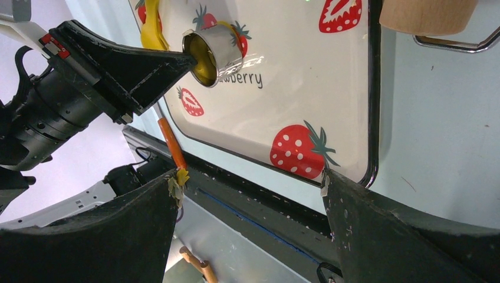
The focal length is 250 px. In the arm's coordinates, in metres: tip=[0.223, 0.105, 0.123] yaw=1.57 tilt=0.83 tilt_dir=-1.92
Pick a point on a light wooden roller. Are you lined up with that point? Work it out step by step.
Light wooden roller: pixel (424, 15)
Spot straight below the gripper: (344, 110)
Offset right in the image: about 0.043 m
Offset up in the image: about 0.081 m
Image right, in the arm's axes = (cos(yaw), sin(yaw)) = (cos(1.57), sin(1.57)) = (0.001, 1.000)
Image up, in the arm's axes = (-sin(yaw), cos(yaw)) = (-1.000, 0.001)
Move = offset right * image right + offset up * image up = 0.043 * (0.001, 1.000) + 0.081 * (-1.000, 0.001) = (-0.081, 0.043) m
Goal = tip + move = (0.223, 0.105) + (-0.081, 0.043) = (0.142, 0.148) m
Length of the move = sqrt((-0.081)^2 + 0.043^2) = 0.092 m
Lined up (within 0.02 m)? 0.092 >= 0.02, so no
